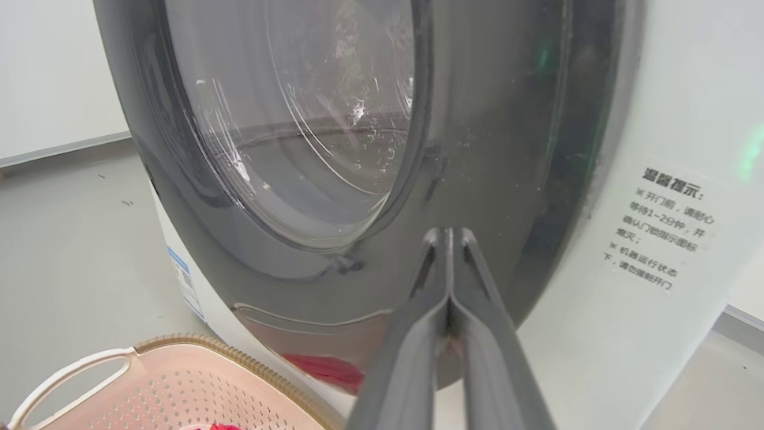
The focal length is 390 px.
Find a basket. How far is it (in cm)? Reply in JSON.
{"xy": [189, 382], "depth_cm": 40.4}
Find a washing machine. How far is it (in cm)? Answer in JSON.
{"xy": [564, 86], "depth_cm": 13.0}
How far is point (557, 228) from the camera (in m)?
0.15
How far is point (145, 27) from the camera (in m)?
0.32
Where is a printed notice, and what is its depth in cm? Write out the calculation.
Position in the image: (666, 230)
Opposite edges: (639, 281), (690, 173)
Apparent size = sqrt((690 - 639)^2 + (281 - 173)^2) = 119 px
Physical size: about 4.8 cm
Distance = focal length * physical size / apparent size = 390 * 4.8 / 119 = 15.7 cm
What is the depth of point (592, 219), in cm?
16.8
